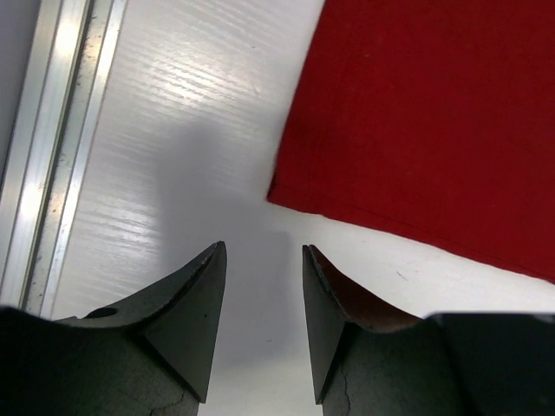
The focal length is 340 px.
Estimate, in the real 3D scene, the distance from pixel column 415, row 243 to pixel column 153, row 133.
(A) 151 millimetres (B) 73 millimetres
(A)
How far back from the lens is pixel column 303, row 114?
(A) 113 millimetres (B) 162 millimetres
(B)
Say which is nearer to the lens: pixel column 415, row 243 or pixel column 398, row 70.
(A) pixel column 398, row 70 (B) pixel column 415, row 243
(A)
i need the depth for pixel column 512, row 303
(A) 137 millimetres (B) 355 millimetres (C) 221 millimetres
(C)
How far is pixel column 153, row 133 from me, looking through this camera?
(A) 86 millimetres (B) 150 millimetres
(B)
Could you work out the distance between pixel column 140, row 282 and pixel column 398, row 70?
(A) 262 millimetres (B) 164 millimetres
(B)
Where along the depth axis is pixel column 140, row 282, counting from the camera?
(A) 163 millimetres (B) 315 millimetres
(A)
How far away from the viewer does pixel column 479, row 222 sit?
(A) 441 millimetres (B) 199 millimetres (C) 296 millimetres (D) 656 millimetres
(B)
